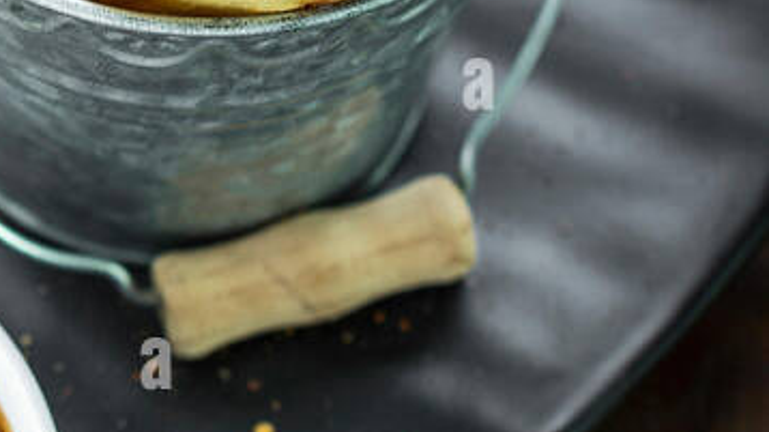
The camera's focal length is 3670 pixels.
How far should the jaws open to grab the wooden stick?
~14mm
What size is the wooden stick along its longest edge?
~41mm
